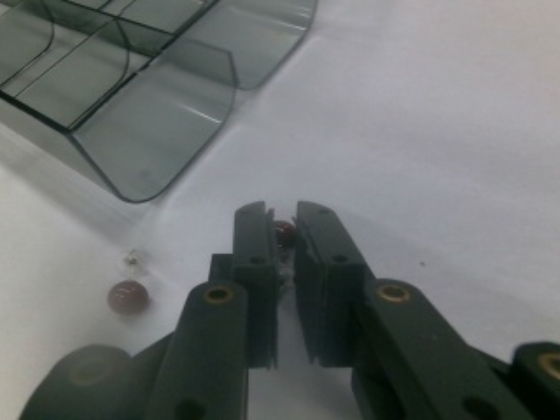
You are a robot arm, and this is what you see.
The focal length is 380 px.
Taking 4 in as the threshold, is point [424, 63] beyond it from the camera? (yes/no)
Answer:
Yes
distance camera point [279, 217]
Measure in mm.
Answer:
122 mm
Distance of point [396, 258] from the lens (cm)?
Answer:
11.2 cm
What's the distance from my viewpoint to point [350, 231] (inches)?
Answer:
4.7 in
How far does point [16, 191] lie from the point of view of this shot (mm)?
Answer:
141 mm
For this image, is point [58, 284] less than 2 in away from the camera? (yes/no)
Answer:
No
